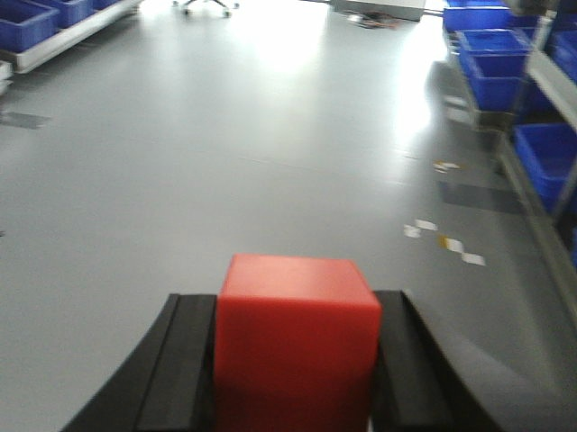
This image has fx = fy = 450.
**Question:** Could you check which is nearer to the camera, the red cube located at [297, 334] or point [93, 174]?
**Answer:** The red cube located at [297, 334]

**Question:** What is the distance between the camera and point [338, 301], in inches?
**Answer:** 3.6 in

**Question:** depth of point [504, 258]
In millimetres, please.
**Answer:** 1669 mm

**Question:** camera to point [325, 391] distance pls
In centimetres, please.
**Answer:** 9.7 cm

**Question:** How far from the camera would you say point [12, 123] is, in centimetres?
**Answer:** 219.3 cm

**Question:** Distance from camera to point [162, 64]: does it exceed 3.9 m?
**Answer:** No

